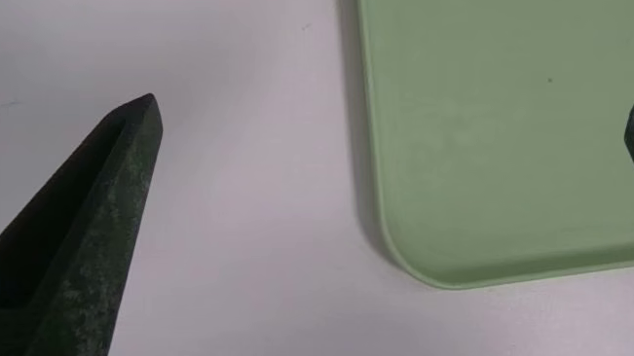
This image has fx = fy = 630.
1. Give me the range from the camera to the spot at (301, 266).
272 mm
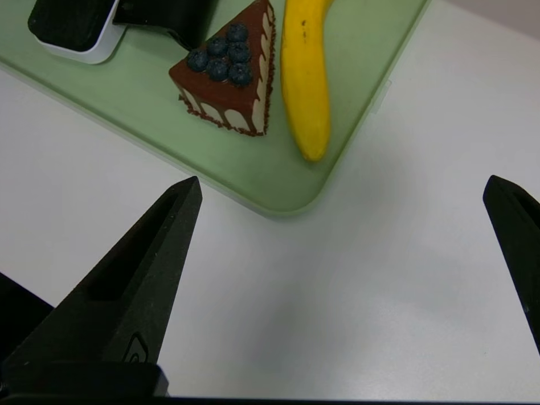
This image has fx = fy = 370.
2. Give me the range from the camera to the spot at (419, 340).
251 mm
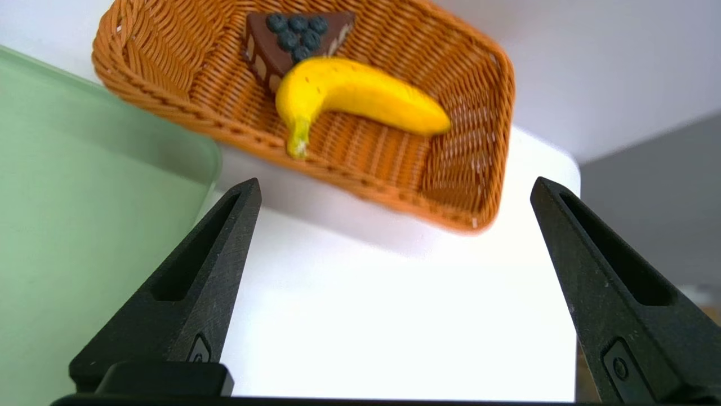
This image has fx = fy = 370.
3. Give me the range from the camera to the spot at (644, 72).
354 mm
